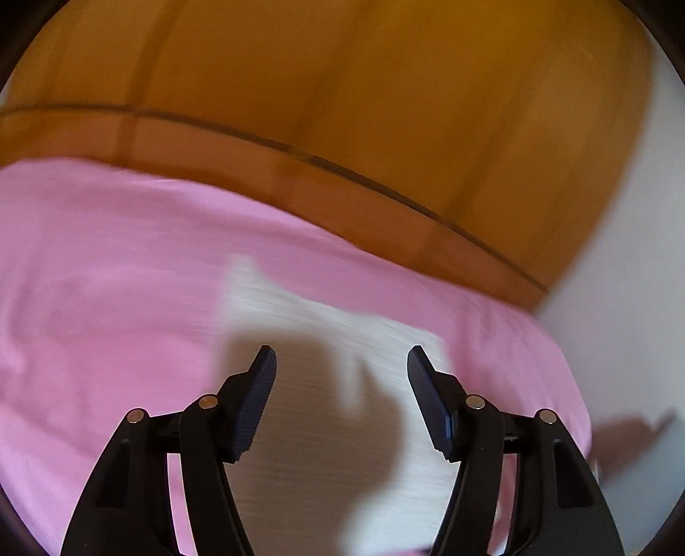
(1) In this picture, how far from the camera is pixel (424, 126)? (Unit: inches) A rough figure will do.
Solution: About 18 in.
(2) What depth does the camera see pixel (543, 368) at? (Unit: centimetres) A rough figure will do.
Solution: Its depth is about 58 cm.
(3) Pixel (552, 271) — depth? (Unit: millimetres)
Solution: I'd say 832 mm.
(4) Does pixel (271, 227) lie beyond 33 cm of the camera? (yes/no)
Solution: Yes
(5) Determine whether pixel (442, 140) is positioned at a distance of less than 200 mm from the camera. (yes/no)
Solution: No
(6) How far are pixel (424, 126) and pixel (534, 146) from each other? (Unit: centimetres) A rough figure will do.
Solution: ~35 cm
